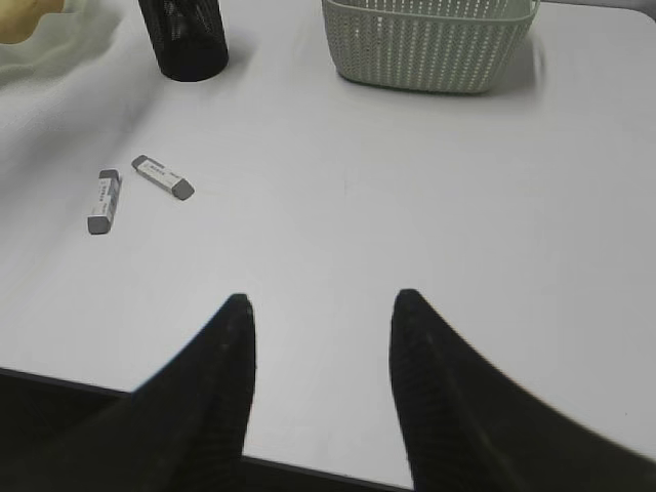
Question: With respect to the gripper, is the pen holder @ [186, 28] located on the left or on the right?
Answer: Left

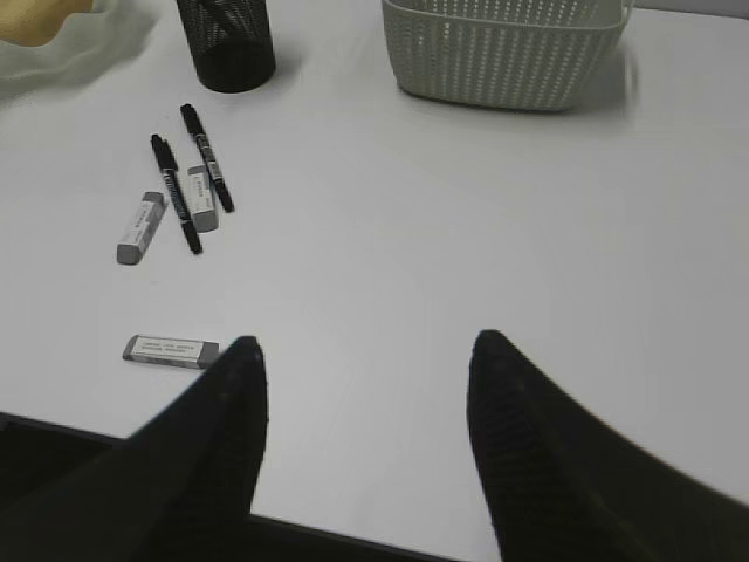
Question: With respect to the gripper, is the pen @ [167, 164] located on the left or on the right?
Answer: Left

